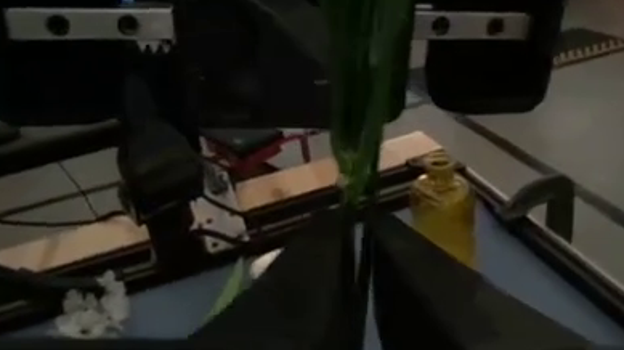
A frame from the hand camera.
Am I, at my fingertips, closer than 9 in to the yellow vase seen at (438, 209)?

no

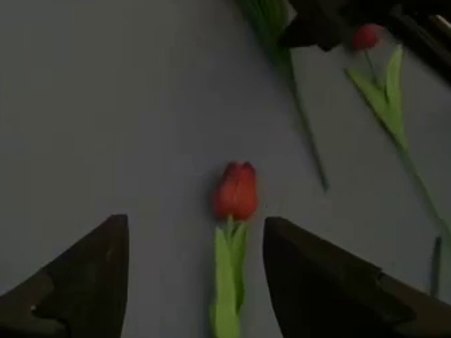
Am I, at my fingertips, closer than 5 in to the single red bud seen at (236, 191)?

no

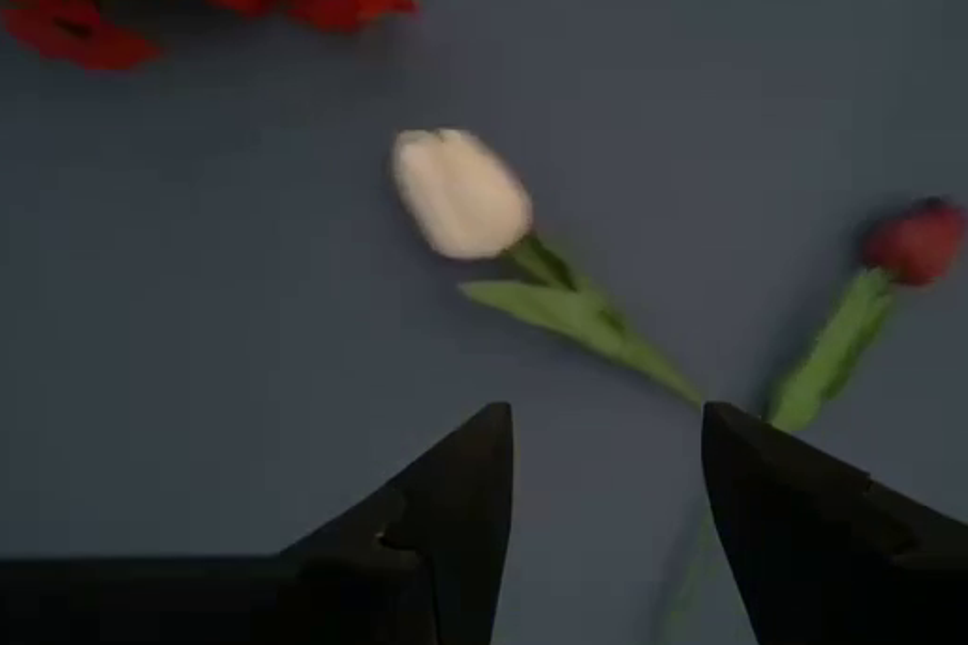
Am I, at my fingertips, closer than 7 in to the white tulip seen at (461, 192)?

yes

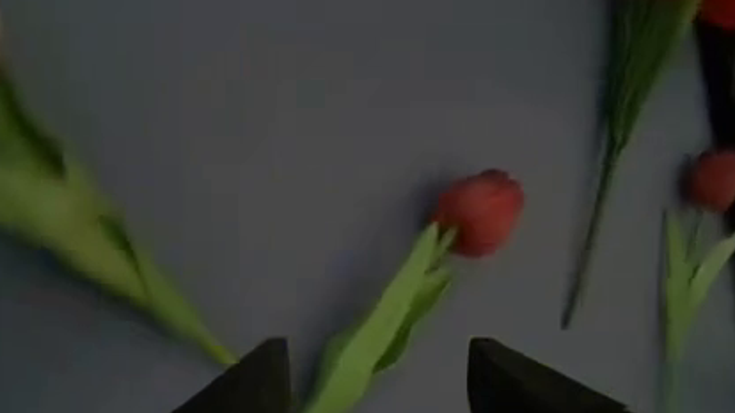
Am I, at my fingertips, closer than 10 in to the red bud seen at (480, 213)?

yes

